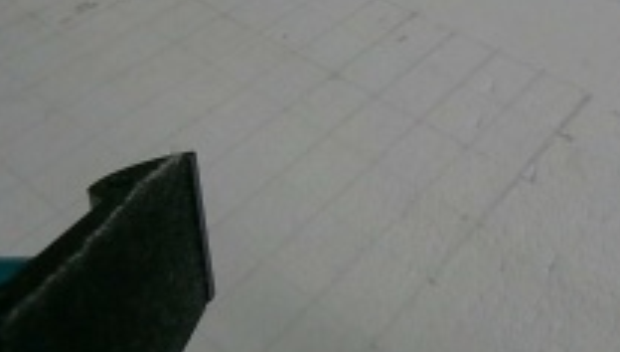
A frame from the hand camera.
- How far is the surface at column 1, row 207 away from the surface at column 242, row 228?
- ~7.1 cm
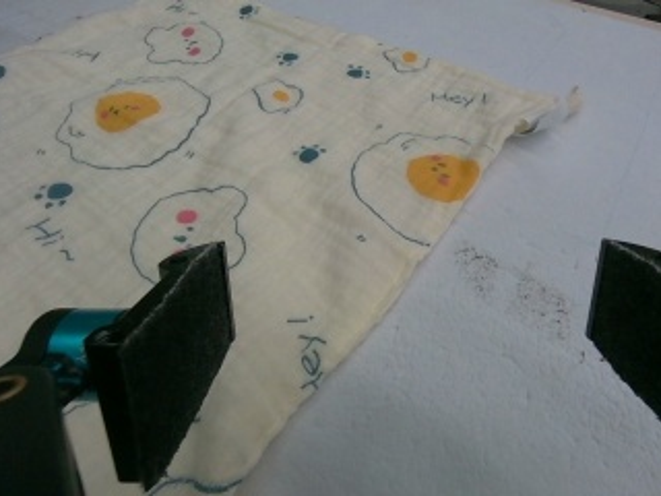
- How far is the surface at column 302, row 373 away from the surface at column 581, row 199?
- ~14.8 cm
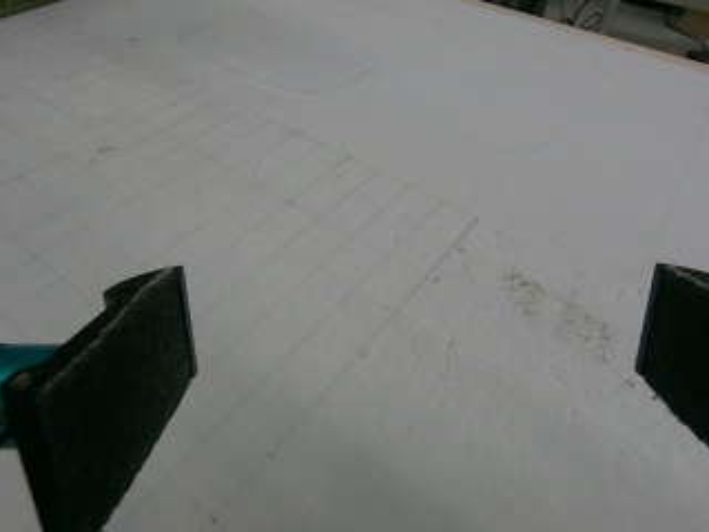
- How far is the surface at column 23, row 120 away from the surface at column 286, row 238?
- ~18.4 cm
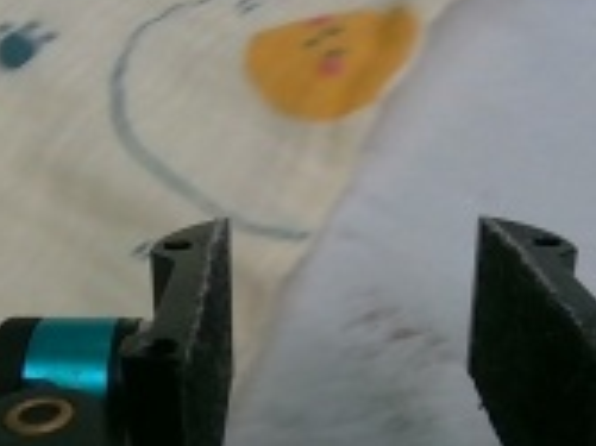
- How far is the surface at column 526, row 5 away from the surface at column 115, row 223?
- ~10.1 cm
